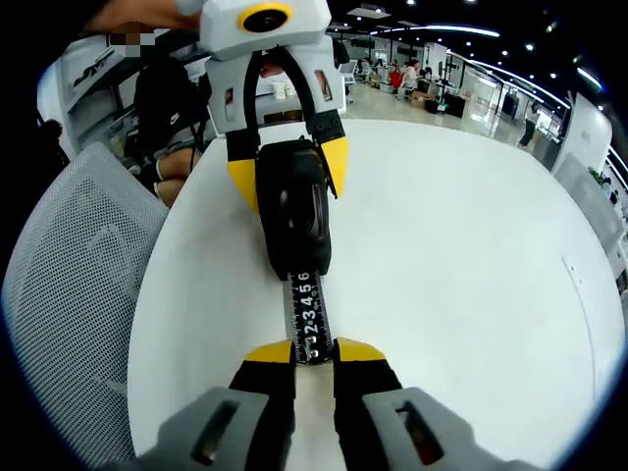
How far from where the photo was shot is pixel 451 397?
9.2 cm

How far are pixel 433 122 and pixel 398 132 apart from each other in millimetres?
3340

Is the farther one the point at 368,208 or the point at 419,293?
the point at 368,208

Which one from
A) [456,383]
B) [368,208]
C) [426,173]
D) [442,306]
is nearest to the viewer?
[456,383]

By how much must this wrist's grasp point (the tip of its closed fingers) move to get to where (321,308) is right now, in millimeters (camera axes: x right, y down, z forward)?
(-2, -20, 3)

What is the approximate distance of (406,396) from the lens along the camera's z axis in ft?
0.167

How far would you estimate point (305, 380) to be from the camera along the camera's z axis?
0.113 m

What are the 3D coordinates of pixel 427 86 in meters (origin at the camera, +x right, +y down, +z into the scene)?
(2.196, -3.134, 2.845)

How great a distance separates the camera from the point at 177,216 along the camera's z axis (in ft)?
0.721

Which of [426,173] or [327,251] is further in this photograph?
[426,173]

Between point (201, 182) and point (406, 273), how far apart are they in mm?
293

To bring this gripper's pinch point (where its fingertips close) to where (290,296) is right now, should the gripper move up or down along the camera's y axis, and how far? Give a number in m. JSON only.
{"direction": "up", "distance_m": 0.026}

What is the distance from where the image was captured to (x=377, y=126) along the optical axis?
0.387 m

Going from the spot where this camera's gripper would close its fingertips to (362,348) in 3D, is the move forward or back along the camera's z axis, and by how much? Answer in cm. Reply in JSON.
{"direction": "back", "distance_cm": 3.3}

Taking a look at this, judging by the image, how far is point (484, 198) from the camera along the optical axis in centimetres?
23.0

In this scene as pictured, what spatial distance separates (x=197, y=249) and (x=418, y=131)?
0.474m

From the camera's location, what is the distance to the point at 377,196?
0.225 meters

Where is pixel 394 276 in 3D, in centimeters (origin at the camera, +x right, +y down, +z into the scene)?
(6.3, 2.7, 16.0)

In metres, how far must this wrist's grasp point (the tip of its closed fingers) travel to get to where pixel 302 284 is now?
0.039

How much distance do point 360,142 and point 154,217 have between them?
34.1 centimetres

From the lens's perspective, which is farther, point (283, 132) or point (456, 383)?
point (283, 132)

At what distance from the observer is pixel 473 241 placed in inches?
7.08

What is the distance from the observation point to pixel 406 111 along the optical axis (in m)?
2.877

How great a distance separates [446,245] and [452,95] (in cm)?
471.7

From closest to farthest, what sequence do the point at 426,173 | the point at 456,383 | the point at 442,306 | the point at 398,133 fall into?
the point at 456,383
the point at 442,306
the point at 426,173
the point at 398,133

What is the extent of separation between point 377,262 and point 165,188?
0.836 meters

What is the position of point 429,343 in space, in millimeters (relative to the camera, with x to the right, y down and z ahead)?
(81, 73, 122)
